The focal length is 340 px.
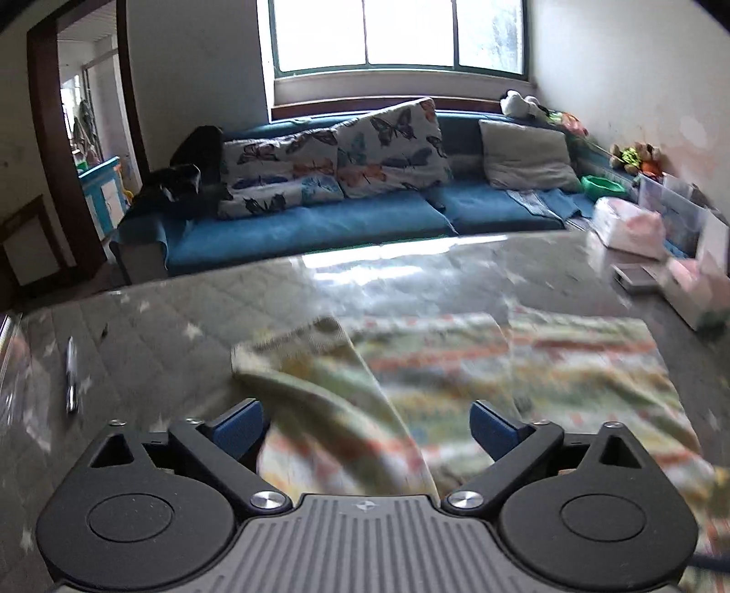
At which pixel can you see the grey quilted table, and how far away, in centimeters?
[182,328], 31.2 centimeters

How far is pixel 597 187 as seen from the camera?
1360 mm

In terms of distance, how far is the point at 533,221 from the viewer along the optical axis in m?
1.274

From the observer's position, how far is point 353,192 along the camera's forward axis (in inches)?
60.18

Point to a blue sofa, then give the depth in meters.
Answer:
(319, 224), 1.276 meters

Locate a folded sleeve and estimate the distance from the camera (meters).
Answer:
(328, 401), 0.223 meters

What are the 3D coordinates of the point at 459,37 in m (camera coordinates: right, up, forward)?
(0.735, 2.216, 1.887)

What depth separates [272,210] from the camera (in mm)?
1431

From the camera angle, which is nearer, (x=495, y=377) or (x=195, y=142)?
(x=495, y=377)

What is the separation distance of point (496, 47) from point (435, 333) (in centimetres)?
295.3

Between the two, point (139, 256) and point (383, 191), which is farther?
point (383, 191)

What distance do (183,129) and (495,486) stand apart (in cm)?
209.4

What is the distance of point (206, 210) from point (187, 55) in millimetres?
965

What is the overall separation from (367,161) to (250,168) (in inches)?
22.79

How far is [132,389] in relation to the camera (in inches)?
9.77

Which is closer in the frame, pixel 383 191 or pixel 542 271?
pixel 542 271

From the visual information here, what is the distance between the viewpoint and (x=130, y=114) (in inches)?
52.62

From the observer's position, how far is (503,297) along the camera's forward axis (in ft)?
1.059

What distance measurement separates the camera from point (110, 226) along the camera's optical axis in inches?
97.87

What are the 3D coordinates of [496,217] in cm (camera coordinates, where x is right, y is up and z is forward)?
(53.7, 42.1, 127.7)
